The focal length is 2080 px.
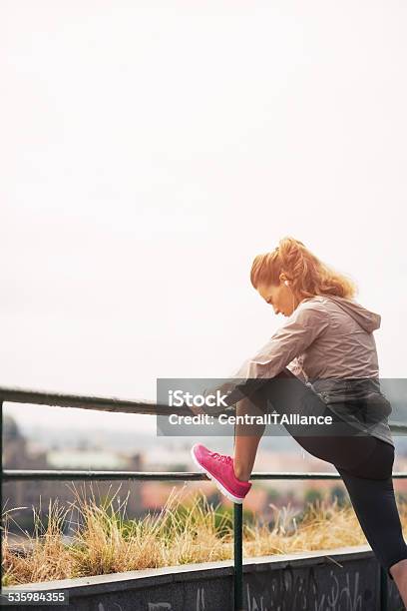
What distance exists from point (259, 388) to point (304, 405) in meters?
0.20

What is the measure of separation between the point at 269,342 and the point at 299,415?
1.11 feet

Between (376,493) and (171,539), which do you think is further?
(171,539)

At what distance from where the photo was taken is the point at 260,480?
34.1 feet

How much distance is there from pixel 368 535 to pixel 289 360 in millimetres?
853

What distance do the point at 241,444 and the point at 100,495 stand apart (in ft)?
4.61

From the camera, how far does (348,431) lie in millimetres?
8234

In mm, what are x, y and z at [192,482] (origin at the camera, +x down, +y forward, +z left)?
(828, 9719, 54)

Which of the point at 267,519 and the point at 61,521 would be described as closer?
the point at 61,521

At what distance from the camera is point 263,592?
32.3ft

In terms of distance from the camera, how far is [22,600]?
24.8 feet

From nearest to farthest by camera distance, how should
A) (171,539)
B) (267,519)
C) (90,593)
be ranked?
1. (90,593)
2. (171,539)
3. (267,519)

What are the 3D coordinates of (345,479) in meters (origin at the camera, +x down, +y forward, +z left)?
(0.72, 8.62, -0.59)

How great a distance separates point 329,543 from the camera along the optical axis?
1233 cm

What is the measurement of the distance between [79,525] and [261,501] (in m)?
5.02

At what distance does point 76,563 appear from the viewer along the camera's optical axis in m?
8.91

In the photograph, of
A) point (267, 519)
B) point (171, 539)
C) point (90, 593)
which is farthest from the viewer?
point (267, 519)

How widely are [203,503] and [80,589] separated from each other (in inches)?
136

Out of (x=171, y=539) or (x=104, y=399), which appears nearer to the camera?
(x=104, y=399)

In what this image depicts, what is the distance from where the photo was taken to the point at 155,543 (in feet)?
31.6

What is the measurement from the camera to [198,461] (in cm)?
883

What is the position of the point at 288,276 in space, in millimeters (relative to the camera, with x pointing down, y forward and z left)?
(-125, 8797, -361)

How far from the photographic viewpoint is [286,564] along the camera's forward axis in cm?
1021
